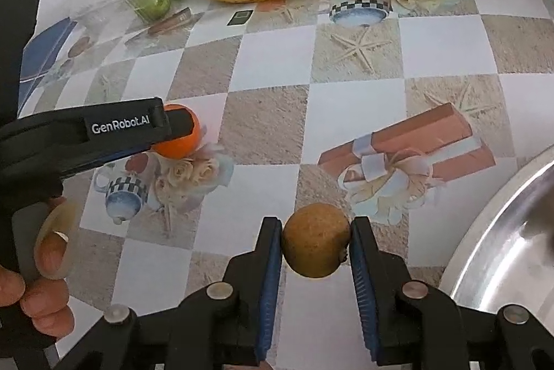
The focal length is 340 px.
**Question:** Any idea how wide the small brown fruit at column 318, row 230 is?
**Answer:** 2.2 centimetres

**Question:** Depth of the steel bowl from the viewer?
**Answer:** 14.1 centimetres

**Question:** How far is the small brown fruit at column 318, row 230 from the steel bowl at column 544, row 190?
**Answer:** 12.1 centimetres

